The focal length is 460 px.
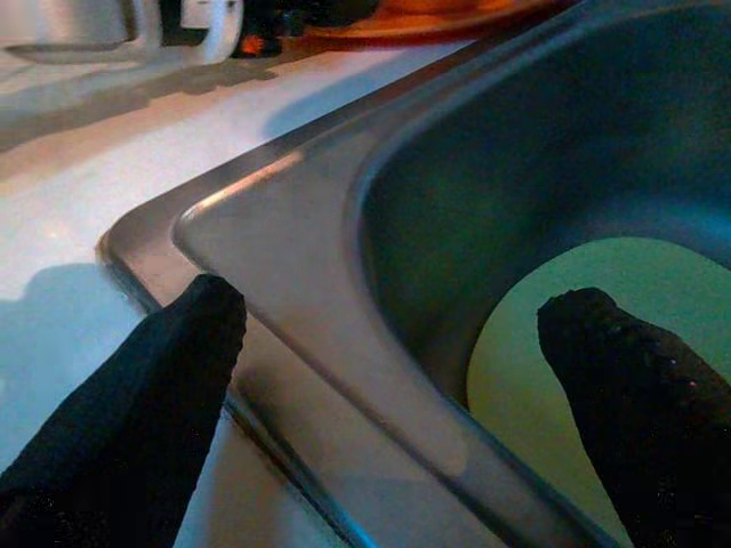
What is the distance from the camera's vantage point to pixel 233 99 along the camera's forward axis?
8.74 inches

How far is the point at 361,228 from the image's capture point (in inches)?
5.76

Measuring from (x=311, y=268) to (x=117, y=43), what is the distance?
0.539 feet

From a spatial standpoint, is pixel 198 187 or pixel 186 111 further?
pixel 186 111

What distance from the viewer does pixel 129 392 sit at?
6.3 cm

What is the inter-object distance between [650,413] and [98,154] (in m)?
0.216

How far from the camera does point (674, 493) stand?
0.204 ft

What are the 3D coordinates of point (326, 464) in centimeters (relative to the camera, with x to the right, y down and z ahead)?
(-0.6, 3.9, 9.0)

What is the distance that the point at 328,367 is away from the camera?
4.15 inches

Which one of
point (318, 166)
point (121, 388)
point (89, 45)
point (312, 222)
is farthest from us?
point (89, 45)

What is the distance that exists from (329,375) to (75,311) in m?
0.081

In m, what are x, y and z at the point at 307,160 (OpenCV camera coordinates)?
(-0.019, -0.040, 0.170)

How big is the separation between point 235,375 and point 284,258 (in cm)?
3.9

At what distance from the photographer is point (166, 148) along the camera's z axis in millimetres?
195

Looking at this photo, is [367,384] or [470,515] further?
[367,384]

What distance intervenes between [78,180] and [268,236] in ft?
0.330

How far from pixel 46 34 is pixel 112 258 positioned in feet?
0.404

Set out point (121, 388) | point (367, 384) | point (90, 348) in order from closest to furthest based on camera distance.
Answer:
point (121, 388) → point (367, 384) → point (90, 348)

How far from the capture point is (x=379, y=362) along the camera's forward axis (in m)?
0.106

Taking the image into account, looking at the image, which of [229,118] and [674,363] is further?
[229,118]

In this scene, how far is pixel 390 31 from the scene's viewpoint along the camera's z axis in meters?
0.259

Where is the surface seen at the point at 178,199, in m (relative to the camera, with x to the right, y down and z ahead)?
(-0.063, -0.024, 0.161)

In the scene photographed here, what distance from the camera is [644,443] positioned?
6.8 cm
